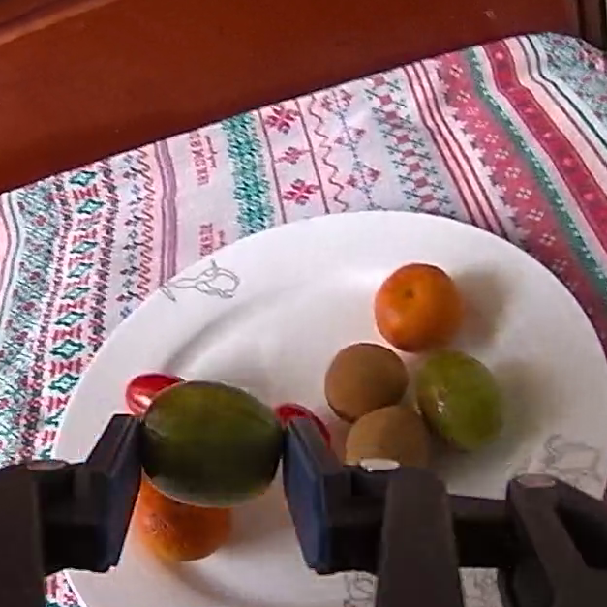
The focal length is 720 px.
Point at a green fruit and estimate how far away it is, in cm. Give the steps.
Location: (209, 440)
Opposite edges: (213, 382), (213, 506)
Size in pixels = 506 - 382 = 124 px
Physical size ≈ 2.5 cm
Depth = focal length × physical size / size in pixels = 720 × 2.5 / 124 = 14.5 cm
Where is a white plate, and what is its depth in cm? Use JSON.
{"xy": [257, 318], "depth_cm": 29.8}
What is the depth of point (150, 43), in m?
0.382
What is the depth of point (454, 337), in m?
0.253
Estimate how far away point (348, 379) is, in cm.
23.8
